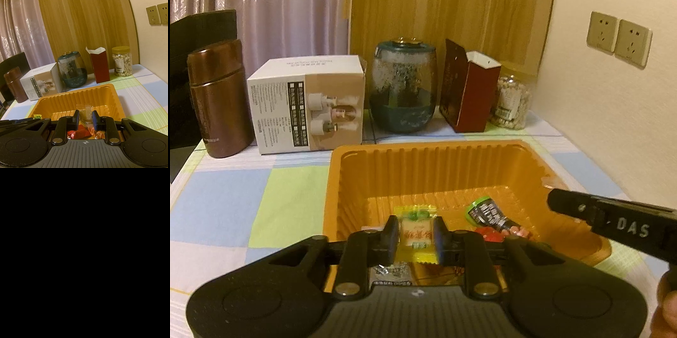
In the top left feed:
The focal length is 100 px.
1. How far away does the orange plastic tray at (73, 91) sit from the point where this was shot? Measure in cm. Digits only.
32.0
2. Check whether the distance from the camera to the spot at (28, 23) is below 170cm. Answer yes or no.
Yes.
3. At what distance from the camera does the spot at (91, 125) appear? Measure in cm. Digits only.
12.3
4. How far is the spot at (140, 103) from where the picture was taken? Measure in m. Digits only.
0.276
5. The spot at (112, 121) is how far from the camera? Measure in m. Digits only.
0.082
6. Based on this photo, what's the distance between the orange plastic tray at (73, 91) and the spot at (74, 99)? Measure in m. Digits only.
0.025
